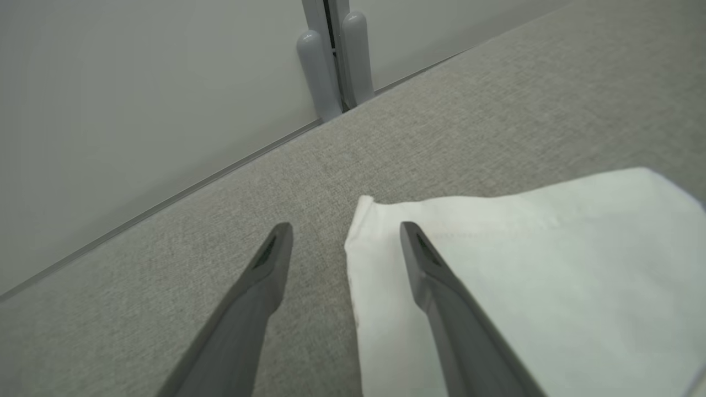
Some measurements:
Query: Please compare point (615, 120) and point (279, 347) and say which is nearer to the camera.
Result: point (279, 347)
Query: Can you tell if point (345, 217) is closer to the camera than point (496, 71)? Answer yes or no.
Result: yes
Query: How distant is point (496, 71) from point (615, 120) (mm)? A rough figure will do.
Result: 67 mm
